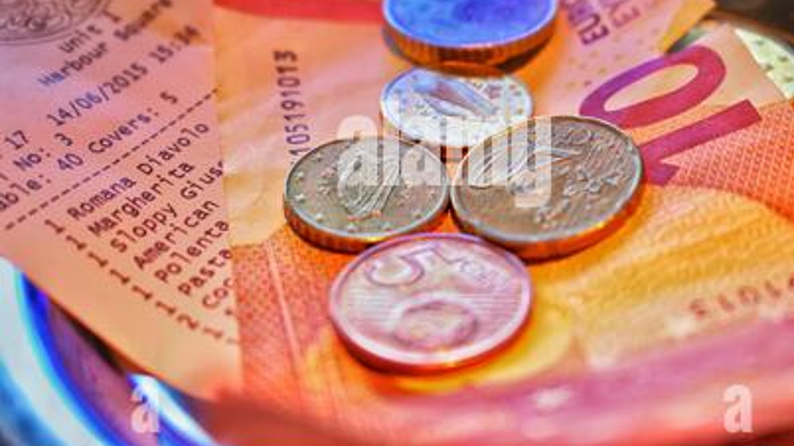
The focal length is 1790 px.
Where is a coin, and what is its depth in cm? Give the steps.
Pixel: (429, 302)
Opposite edges: (330, 314), (530, 291)
Span in the image = sqrt((530 - 330)^2 + (314 - 291)^2) = 201 px
Physical span ≈ 2.1 cm
Distance from the camera = focal length * physical span / span in the image = 1790 * 2.1 / 201 = 18.7 cm
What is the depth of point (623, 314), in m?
0.187
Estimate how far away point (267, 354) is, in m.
0.186
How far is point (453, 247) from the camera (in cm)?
19.3
